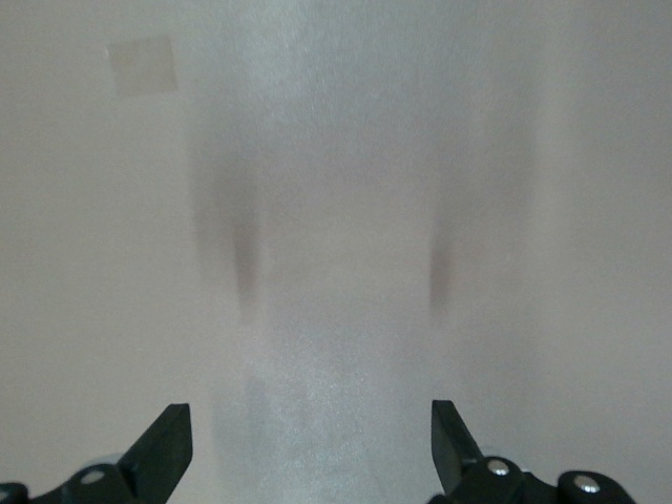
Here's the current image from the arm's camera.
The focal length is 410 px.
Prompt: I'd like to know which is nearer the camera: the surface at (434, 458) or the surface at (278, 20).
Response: The surface at (434, 458).

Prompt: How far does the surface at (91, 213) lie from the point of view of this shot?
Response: 19.4 cm.

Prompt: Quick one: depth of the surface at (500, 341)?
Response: 19.6 cm.

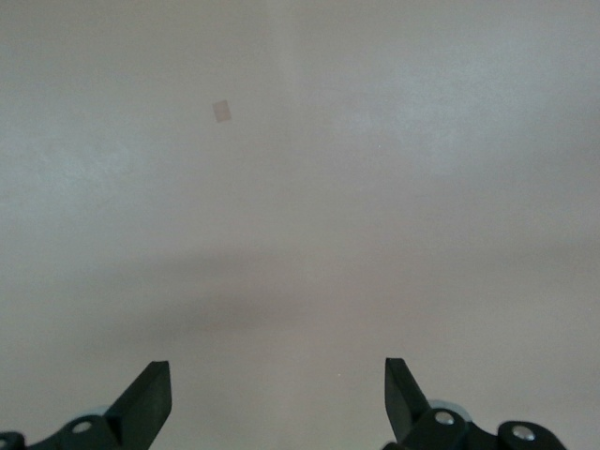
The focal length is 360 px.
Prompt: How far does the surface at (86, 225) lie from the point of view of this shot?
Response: 59.1 cm.

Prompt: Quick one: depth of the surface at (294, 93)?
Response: 55.0 cm.

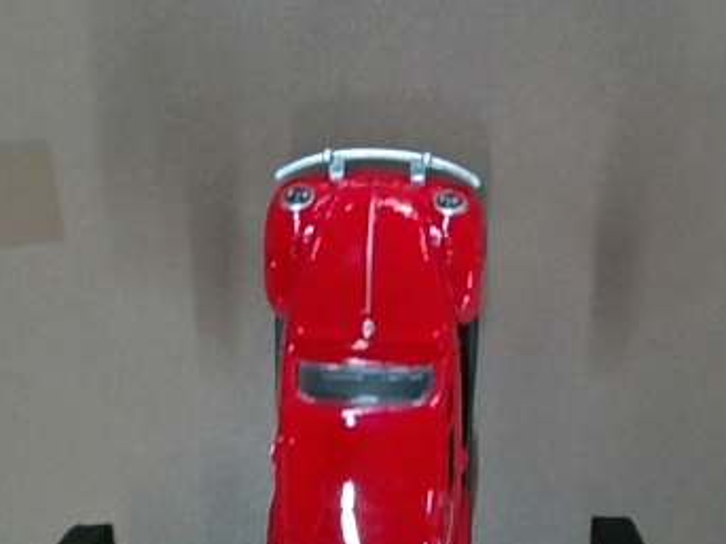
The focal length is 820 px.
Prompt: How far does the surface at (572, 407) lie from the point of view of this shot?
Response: 19.1 cm.

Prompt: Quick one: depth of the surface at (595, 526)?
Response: 14.5 cm.

